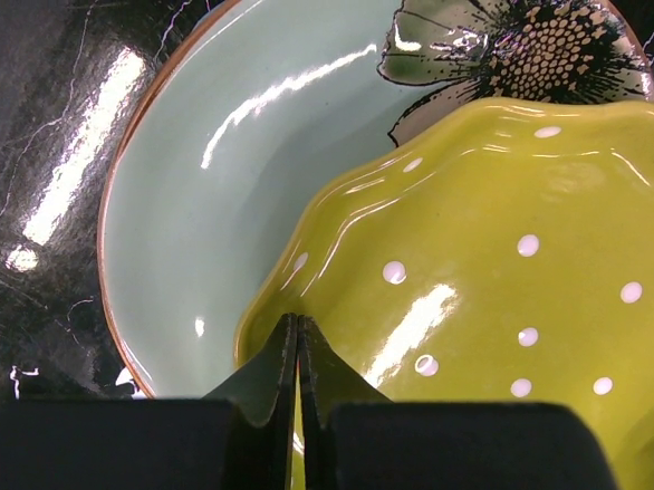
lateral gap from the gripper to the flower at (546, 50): 0.08 m to the right
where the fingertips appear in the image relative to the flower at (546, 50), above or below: below
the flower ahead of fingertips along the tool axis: 0.06 m
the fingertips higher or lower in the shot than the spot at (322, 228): lower
